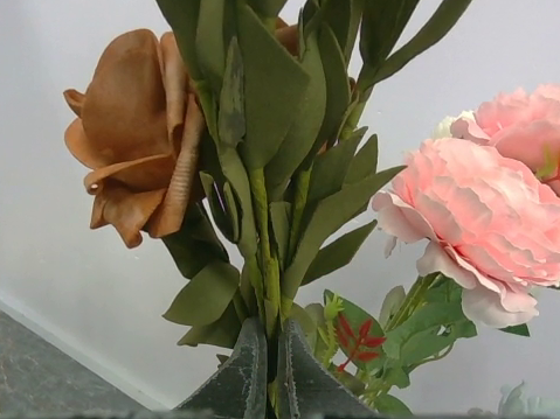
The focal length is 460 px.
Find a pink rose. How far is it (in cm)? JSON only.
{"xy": [492, 223], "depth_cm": 15.7}
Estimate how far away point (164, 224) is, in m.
0.111
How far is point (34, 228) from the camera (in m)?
0.660
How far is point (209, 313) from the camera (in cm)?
13.4
